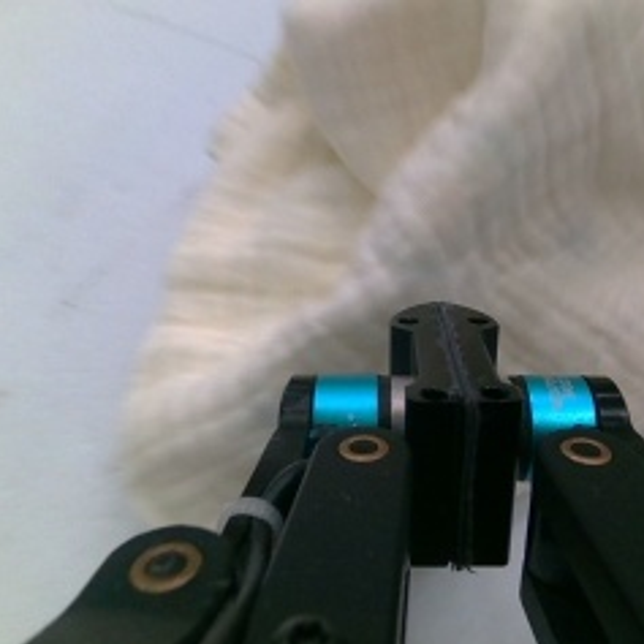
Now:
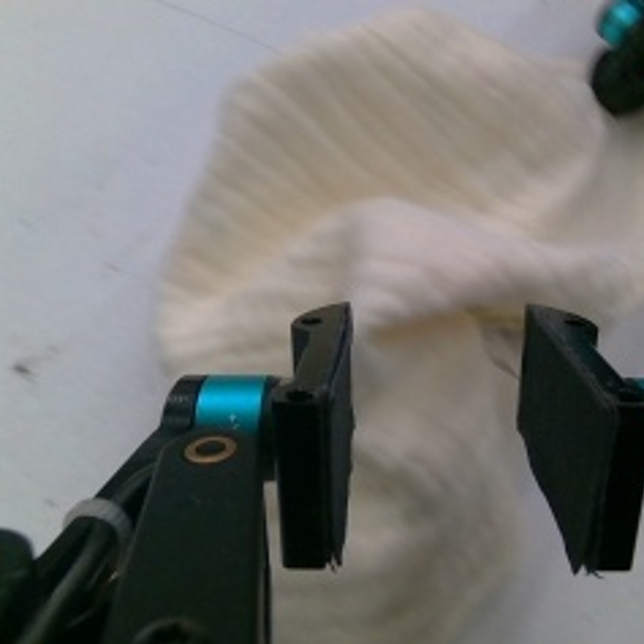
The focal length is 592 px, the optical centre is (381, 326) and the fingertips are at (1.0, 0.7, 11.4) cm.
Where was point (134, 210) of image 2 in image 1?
[97, 241]
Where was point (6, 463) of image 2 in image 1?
out of view
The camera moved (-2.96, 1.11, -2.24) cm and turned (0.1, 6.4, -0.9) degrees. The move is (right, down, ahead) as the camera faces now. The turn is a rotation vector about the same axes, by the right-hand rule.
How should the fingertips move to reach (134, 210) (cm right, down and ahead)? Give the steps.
Match in image 1: (97, 241)
Lens distortion: small
Without the rotation = (97, 241) rotated by (-0.1, -6.4, 0.9) degrees = (12, 231)
Parallax in x = 12 - 134 = -122 px
Pixels from centre = 12 - 381 = -369 px
Depth = (focal length × move right - pixels from centre × move ahead) / parallax = (592 × (-2.96) - (-369) × (-2.24)) / (-122) = (-1752.32 - 826.56) / (-122) = -2578.88 / (-122) = 21.1 cm
Right of the camera = (x - centre x) × depth / focal length = (134 - 381) × 21.1 / 592 = -8.8 cm
Down from the camera = (y - centre y) × depth / focal length = (210 - 326) × 21.1 / 592 = -4.1 cm
From the fingertips = (right, down, depth) - fingertips = (-8.8, -4.1, 21.1) - (1.0, 0.7, 11.4) = (-9.8, -4.8, 9.7) cm
Between the fingers? no
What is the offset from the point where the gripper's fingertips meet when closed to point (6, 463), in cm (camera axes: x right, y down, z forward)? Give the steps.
Match in image 1: out of view, so can't triangulate
Depth by eye ≈ 16.0 cm
Right of the camera = (x - centre x) × depth / focal length = (6 - 381) × 16.0 / 592 = -10.1 cm
Down from the camera = (y - centre y) × depth / focal length = (463 - 326) × 16.0 / 592 = 3.7 cm
From the fingertips = (right, down, depth) - fingertips = (-10.1, 3.7, 16.0) - (1.0, 0.7, 11.4) = (-11.1, 3.0, 4.6) cm
Between the fingers? no
